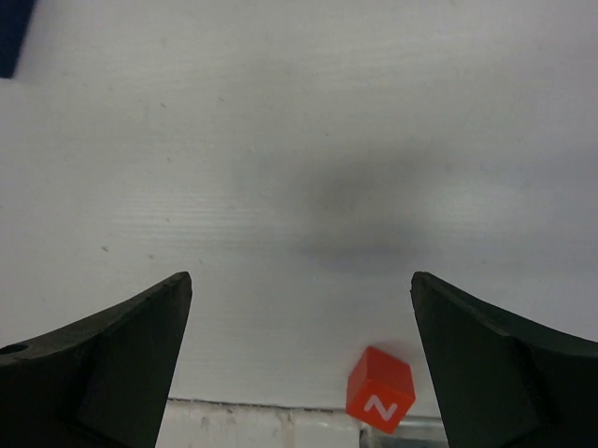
how far away is the spot at (345, 192) from the camera in this shot

190 millimeters.

Say whether the red cube near (380, 400) is located less than 400 millimeters from the camera that shot this.

Yes.

The spot at (510, 389) is how far from the camera?

80 millimeters.

I'd like to know which is nearer the camera: the spot at (260, 314) or the spot at (233, 86).

The spot at (233, 86).

Is it the spot at (396, 385) or the spot at (249, 388) that's farther from the camera?

The spot at (249, 388).

Depth of the spot at (64, 358) from the viewer?

71 millimeters.

